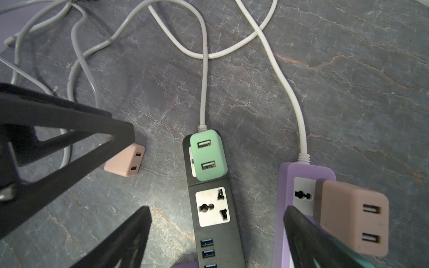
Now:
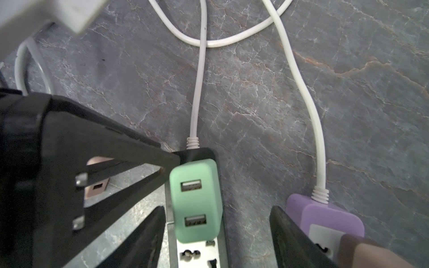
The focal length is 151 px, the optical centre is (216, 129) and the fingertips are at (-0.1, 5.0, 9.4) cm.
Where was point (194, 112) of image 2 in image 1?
[202, 106]
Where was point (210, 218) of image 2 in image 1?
[218, 164]
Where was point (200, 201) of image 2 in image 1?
[210, 153]
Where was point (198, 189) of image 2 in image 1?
[209, 145]
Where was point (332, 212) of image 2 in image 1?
[310, 167]
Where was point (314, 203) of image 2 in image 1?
[297, 163]
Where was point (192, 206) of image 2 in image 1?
[205, 156]
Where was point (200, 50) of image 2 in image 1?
[203, 61]
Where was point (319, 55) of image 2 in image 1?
[296, 55]
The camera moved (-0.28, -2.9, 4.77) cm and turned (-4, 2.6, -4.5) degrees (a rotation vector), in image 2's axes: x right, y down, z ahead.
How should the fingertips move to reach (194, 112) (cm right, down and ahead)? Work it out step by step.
Match in image 1: (202, 106)
Lens distortion: small
Corrected for the turn = (202, 106) rotated by (4, -2.6, 4.5) degrees = (197, 94)
Shift in y = 94 - 112 = -18 px
Pixels from centre = 94 - 129 = -35 px
Depth = (focal length * move down - pixels from centre * move ahead) / shift = (151 * (-2.9) - (-35) * 4.77) / (-18) = (-437.9 - (-166.95)) / (-18) = -270.95 / (-18) = 15.1 cm
Right of the camera = (x - centre x) * depth / focal length = (194 - 216) * 15.1 / 151 = -2.2 cm
Down from the camera = (y - centre y) * depth / focal length = (112 - 129) * 15.1 / 151 = -1.7 cm
Offset = (right, down, depth) - fingertips = (-2.2, -1.7, 15.1) - (-0.1, 5.0, 9.4) = (-2.1, -6.7, 5.7) cm
Between the fingers? no
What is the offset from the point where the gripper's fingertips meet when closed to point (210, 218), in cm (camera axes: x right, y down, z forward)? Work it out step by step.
Match in image 1: (218, 164)
Lens distortion: small
Corrected for the turn = (218, 164) rotated by (4, -2.6, 4.5) degrees = (209, 153)
Shift in y = 153 - 218 = -65 px
Pixels from centre = 153 - 129 = 24 px
Depth = (focal length * move down - pixels from centre * move ahead) / shift = (151 * (-2.9) - 24 * 4.77) / (-65) = (-437.9 - 114.48) / (-65) = -552.38 / (-65) = 8.5 cm
Right of the camera ~ -0.3 cm
Down from the camera ~ 4.7 cm
Offset = (right, down, depth) - fingertips = (-0.3, 4.7, 8.5) - (-0.1, 5.0, 9.4) = (-0.2, -0.3, -0.9) cm
Between the fingers? yes
